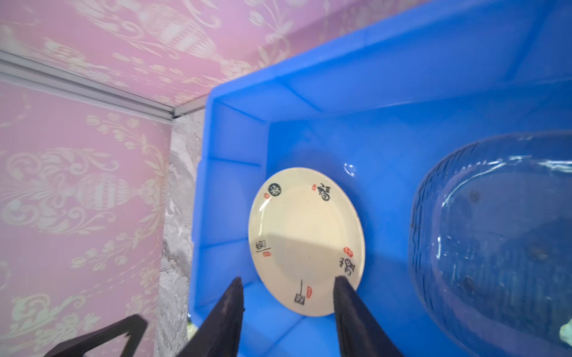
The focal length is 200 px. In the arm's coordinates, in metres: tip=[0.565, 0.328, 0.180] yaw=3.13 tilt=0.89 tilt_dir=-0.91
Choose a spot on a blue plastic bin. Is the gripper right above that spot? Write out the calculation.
Blue plastic bin: pixel (455, 73)
Spot straight below the gripper: (362, 254)
Offset right in the image ≈ 0.080 m
Offset up in the image ≈ 0.124 m
Image right, in the arm's axes = (cos(yaw), sin(yaw)) = (cos(3.13), sin(3.13)) = (-1.000, 0.012)
Image up, in the arm's axes = (-sin(yaw), cos(yaw)) = (-0.012, -1.000)
Move = offset right × image right + offset up × image up = 0.080 × (-1.000, 0.012) + 0.124 × (-0.012, -1.000) = (-0.081, -0.123) m
Goal = tip + move = (0.565, 0.328) + (-0.081, -0.123) = (0.484, 0.205) m
Length of the move = √((-0.081)² + (-0.123)²) = 0.147 m
Lined up (within 0.02 m)? 0.147 ≥ 0.02, so no
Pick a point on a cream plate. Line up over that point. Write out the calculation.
Cream plate: pixel (307, 243)
Spot straight below the gripper: (362, 254)
Offset right in the image ≈ -0.068 m
Offset up in the image ≈ 0.002 m
Image right, in the arm's axes = (cos(yaw), sin(yaw)) = (cos(3.13), sin(3.13)) = (-1.000, 0.012)
Image up, in the arm's axes = (-sin(yaw), cos(yaw)) = (-0.012, -1.000)
Move = offset right × image right + offset up × image up = -0.068 × (-1.000, 0.012) + 0.002 × (-0.012, -1.000) = (0.068, -0.003) m
Goal = tip + move = (0.565, 0.328) + (0.068, -0.003) = (0.633, 0.325) m
Length of the move = √(0.068² + (-0.003)²) = 0.068 m
Already lined up (within 0.02 m)? 0.068 ≥ 0.02, so no
